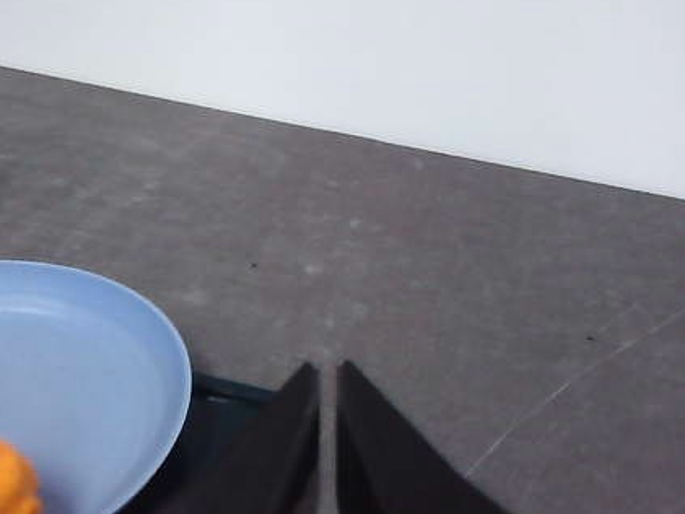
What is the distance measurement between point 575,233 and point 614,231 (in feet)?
0.128

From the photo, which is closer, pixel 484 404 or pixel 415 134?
pixel 484 404

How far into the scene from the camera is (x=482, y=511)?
7.9 cm

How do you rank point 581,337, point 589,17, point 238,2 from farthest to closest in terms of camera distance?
point 238,2
point 589,17
point 581,337

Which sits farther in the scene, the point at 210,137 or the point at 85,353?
the point at 210,137

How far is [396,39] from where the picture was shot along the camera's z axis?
2.235 feet

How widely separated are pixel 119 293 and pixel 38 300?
46mm

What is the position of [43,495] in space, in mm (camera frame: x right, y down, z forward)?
(-124, 98, 308)

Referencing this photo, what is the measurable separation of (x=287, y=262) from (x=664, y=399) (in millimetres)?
246

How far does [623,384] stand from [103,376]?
29.3 centimetres

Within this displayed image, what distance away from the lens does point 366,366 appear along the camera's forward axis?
42.0 cm

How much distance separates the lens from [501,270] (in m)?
0.538

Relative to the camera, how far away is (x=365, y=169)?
0.667 metres

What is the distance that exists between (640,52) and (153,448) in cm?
54.2

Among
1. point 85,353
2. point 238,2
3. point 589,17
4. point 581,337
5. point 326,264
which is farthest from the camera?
point 238,2

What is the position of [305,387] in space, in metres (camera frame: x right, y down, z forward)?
(-0.006, 0.019, 0.110)

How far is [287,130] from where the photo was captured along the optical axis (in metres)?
0.728

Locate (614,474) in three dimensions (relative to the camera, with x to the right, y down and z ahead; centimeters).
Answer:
(13.4, 10.7, 37.5)

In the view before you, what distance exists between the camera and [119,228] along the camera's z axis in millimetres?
515

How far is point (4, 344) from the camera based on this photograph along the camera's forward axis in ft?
1.268

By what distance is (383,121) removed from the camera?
0.723 meters

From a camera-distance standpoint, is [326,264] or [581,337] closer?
[581,337]

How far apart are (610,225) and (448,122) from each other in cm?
18.0
